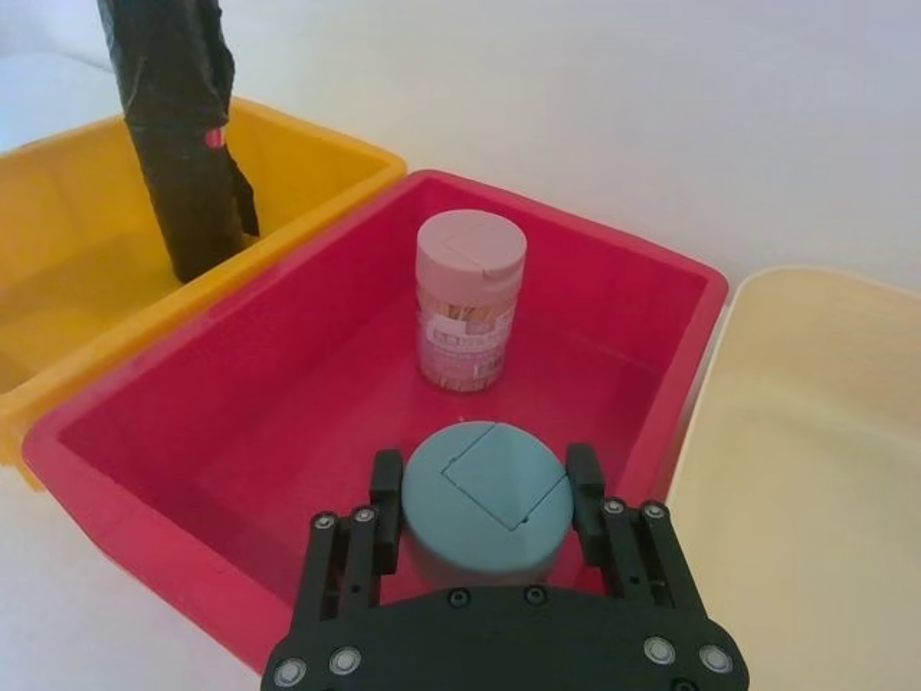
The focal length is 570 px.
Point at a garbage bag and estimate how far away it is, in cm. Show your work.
Location: (170, 56)
Edge pixels: (134, 142), (228, 120)
Apparent size = √((228 − 134)² + (142 − 120)²) = 97 px
Actual size ≈ 4.6 cm
Depth = focal length × actual size / apparent size = 570 × 4.6 / 97 = 27.0 cm
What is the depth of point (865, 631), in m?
0.225
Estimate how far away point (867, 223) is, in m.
0.318
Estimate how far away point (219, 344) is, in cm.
22.9
